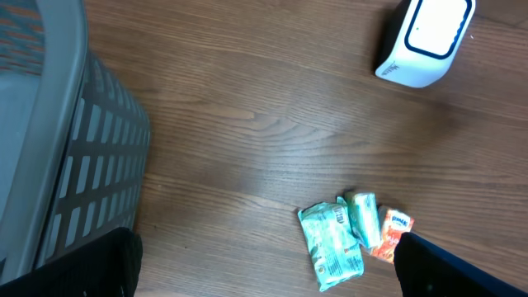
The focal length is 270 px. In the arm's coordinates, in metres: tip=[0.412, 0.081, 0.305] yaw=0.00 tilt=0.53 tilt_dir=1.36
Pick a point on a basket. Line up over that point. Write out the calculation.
Basket: at (75, 157)
Where the gripper would land: (240, 183)
Error right in the image ~ -0.109 m
Error up in the image ~ 0.032 m
Image right, in the arm's axes = (cos(yaw), sin(yaw)) = (cos(0.00), sin(0.00)) = (1.000, 0.000)
Image up, in the arm's axes = (-sin(yaw), cos(yaw)) = (0.000, 1.000)
Move = error right * image right + error up * image up = -0.109 * (1.000, 0.000) + 0.032 * (0.000, 1.000) = (-0.109, 0.032) m
Goal = tip + move = (0.412, 0.081) + (-0.109, 0.032) = (0.303, 0.113) m
Distance to move = sqrt((-0.109)**2 + 0.032**2) = 0.114 m
Lined up already (within 0.02 m)? 0.114 >= 0.02, so no
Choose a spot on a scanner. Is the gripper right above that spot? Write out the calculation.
Scanner: at (422, 41)
Where the gripper would land: (240, 183)
Error right in the image ~ 0.247 m
Error up in the image ~ 0.199 m
Image right, in the arm's axes = (cos(yaw), sin(yaw)) = (cos(0.00), sin(0.00)) = (1.000, 0.000)
Image up, in the arm's axes = (-sin(yaw), cos(yaw)) = (0.000, 1.000)
Move = error right * image right + error up * image up = 0.247 * (1.000, 0.000) + 0.199 * (0.000, 1.000) = (0.247, 0.199) m
Goal = tip + move = (0.412, 0.081) + (0.247, 0.199) = (0.659, 0.280) m
Distance to move = sqrt(0.247**2 + 0.199**2) = 0.317 m
Lined up (within 0.02 m)? 0.317 >= 0.02, so no
